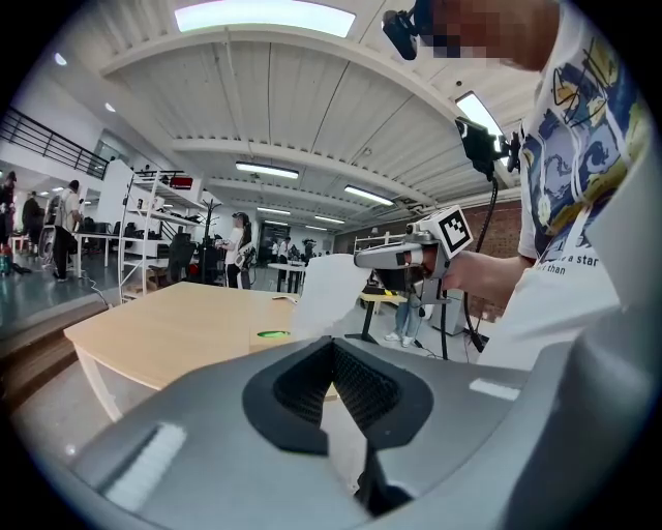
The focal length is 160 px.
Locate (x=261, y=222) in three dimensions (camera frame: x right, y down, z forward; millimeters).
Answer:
(-2371, -1401, 5084)

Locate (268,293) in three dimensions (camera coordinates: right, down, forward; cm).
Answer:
(-48.5, 24.9, 118.2)

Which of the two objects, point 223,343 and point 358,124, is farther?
point 358,124

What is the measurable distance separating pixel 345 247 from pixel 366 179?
3073 millimetres

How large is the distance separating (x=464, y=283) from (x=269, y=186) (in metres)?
4.80

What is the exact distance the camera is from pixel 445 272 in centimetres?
20.3

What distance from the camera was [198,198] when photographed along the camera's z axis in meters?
3.09

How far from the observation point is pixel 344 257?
9.53 inches

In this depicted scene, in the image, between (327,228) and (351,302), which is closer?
(351,302)

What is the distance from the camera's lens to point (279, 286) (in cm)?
349.5

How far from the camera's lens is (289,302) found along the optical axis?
1040 millimetres

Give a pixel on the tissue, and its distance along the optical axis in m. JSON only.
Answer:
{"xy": [326, 296], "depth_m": 0.235}

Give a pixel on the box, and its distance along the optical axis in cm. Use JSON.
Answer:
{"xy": [272, 333], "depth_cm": 48.5}

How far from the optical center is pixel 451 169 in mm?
2051

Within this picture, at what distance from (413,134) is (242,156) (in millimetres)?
3084

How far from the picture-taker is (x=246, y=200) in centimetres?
485.2

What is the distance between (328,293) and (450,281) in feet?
0.69

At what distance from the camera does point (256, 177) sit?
111.18 inches

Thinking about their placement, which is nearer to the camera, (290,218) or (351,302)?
(351,302)
